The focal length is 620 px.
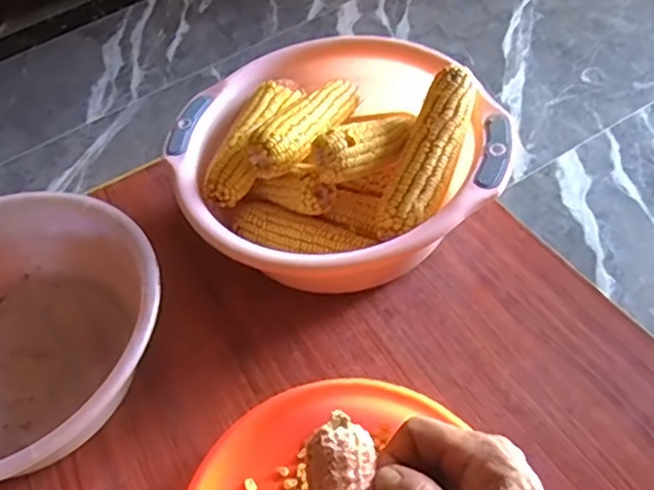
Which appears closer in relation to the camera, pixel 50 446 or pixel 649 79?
pixel 50 446

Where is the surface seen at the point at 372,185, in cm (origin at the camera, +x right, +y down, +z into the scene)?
(4.4, -5.7, 60.0)

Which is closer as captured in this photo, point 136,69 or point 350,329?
point 350,329

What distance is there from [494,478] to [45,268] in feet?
1.61

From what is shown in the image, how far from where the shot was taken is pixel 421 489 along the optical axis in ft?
0.95

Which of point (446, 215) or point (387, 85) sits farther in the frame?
point (387, 85)

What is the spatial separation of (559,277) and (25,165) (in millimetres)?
1273

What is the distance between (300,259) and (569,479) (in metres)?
0.25

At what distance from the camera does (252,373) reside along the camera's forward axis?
53.7 cm

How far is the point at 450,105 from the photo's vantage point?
538mm

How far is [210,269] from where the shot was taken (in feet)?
1.98

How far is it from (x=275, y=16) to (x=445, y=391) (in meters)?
1.53

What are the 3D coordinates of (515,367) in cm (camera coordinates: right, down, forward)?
(15.4, 10.1, 51.5)

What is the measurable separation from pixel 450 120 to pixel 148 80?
4.143 feet

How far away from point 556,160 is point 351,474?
3.858 feet

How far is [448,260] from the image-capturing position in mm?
589

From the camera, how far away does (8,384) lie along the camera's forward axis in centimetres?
53.4

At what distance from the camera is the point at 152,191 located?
676 millimetres

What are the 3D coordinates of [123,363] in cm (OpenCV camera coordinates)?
(-15.4, 9.0, 45.8)

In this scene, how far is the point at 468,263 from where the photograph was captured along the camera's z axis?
1.912ft

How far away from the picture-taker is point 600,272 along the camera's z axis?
1.14 meters

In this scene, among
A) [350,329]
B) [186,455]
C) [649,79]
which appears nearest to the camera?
[186,455]

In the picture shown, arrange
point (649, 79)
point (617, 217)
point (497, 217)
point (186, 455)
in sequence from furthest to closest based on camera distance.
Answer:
point (649, 79) → point (617, 217) → point (497, 217) → point (186, 455)
